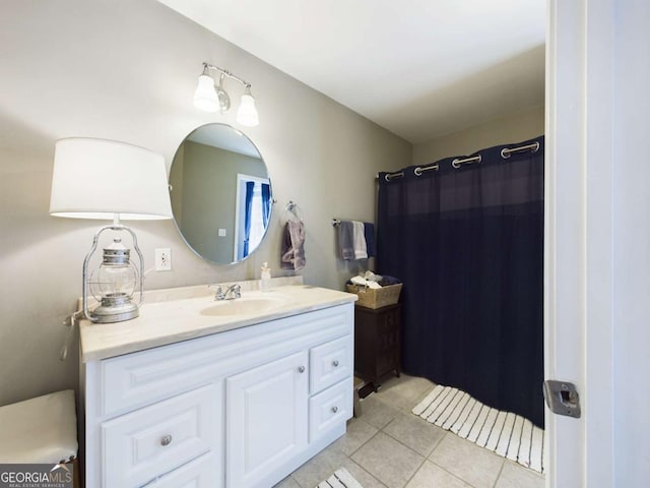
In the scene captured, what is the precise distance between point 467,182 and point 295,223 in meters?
1.36

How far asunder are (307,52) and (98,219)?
59.4 inches

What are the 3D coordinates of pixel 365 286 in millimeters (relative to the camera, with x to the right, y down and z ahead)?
(324, 341, 2074)

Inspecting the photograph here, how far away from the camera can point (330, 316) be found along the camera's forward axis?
1.38m

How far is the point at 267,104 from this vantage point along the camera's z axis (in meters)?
1.74

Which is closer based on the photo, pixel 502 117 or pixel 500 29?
pixel 500 29

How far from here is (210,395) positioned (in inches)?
37.9

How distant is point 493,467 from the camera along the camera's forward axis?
1.32 meters

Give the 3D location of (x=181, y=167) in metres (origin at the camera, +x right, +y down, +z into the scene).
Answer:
(-0.78, -0.42, 1.40)

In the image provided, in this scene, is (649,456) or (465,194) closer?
(649,456)

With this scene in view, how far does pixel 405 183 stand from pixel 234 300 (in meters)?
1.77

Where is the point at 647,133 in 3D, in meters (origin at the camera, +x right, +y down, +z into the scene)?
(0.44, -0.15, 0.35)

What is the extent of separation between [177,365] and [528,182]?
219cm

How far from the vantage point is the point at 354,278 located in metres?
2.23

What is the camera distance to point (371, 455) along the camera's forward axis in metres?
1.38

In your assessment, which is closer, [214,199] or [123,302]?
[123,302]

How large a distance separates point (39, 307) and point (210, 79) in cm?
130

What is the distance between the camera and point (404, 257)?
2.33 m

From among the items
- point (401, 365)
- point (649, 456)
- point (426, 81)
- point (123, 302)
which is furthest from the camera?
point (401, 365)

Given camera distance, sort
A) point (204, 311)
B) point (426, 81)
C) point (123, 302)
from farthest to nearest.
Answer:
point (426, 81) → point (204, 311) → point (123, 302)

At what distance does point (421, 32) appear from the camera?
4.84 feet

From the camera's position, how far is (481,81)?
1.90 metres

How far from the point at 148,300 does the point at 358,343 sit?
4.87 feet
